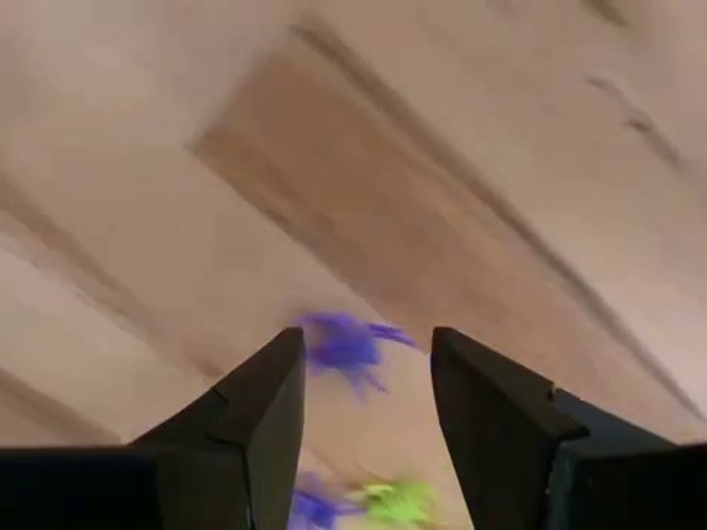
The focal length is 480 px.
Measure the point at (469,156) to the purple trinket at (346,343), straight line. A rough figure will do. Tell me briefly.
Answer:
Close to 59 mm.
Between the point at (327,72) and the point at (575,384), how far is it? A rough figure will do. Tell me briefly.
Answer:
Close to 111 mm.
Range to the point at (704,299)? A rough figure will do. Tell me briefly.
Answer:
About 129 mm from the camera.
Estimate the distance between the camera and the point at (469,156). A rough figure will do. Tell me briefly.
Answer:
Looks like 109 mm.
